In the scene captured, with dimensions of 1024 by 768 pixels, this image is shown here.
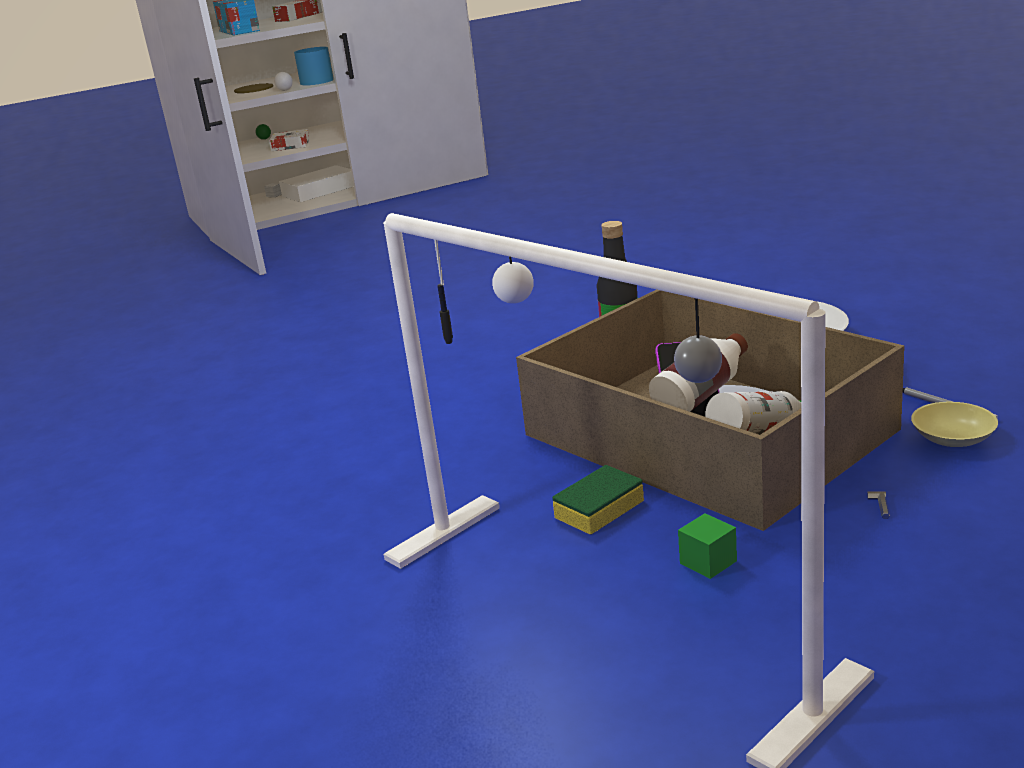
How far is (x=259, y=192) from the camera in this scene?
290.2 centimetres

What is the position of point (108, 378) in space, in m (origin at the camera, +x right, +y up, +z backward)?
(-0.698, 0.010, -1.913)

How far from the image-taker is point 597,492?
4.351 ft

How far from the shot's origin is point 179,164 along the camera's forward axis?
2.735 m

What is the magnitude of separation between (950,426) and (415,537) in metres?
0.701

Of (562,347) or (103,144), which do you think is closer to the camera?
(562,347)

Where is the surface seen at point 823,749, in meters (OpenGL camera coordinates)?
(0.270, -0.317, -0.959)

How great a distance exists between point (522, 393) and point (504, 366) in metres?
0.255

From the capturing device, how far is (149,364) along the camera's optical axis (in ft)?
6.397

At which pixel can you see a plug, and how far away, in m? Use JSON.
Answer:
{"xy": [445, 316], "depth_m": 1.159}

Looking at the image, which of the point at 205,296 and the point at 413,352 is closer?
the point at 413,352

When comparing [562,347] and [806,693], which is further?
[562,347]

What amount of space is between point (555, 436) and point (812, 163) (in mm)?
1429

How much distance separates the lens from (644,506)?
1345 mm

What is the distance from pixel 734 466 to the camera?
4.148 feet

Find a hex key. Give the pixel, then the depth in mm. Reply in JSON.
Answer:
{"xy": [881, 501], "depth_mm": 1280}

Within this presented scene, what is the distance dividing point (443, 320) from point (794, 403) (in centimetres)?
49.0

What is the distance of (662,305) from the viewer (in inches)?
65.78

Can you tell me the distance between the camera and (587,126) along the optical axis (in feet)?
10.662
